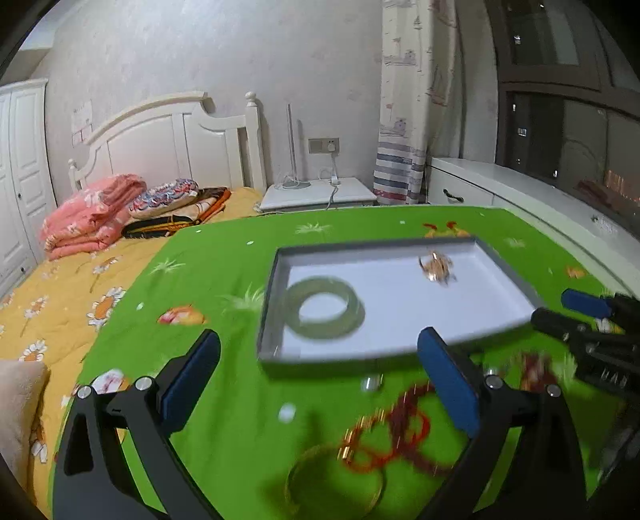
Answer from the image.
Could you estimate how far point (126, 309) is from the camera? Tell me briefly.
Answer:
The z-distance from the camera to point (126, 309) is 25.8 cm.
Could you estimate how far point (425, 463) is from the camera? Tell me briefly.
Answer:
The z-distance from the camera to point (425, 463) is 10.8 cm.
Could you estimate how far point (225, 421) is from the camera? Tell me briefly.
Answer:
The z-distance from the camera to point (225, 421) is 15.1 cm.
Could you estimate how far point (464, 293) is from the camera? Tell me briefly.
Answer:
The z-distance from the camera to point (464, 293) is 25.3 cm.
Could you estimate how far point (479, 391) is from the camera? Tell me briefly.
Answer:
The z-distance from the camera to point (479, 391) is 6.1 cm.
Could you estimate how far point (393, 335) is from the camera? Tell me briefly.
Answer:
The z-distance from the camera to point (393, 335) is 21.6 cm.
